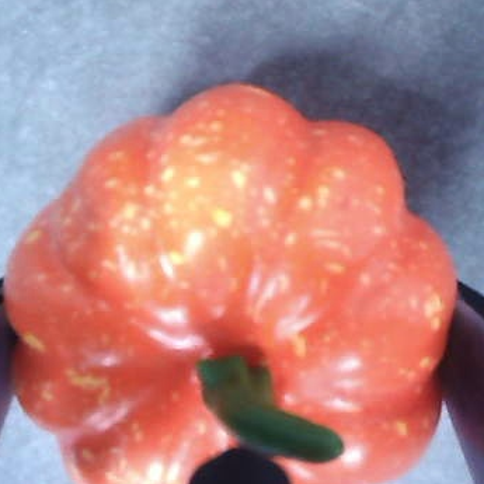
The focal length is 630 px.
For this image, determine the depth of the pumpkin at (232, 236). Answer: The depth at the pumpkin at (232, 236) is 9.4 cm.
Which way in the onboard image, up or down, gets the tool pointing at the pumpkin at (232, 236)? Answer: In my own camera frame, to point at the pumpkin at (232, 236) I have to go up.
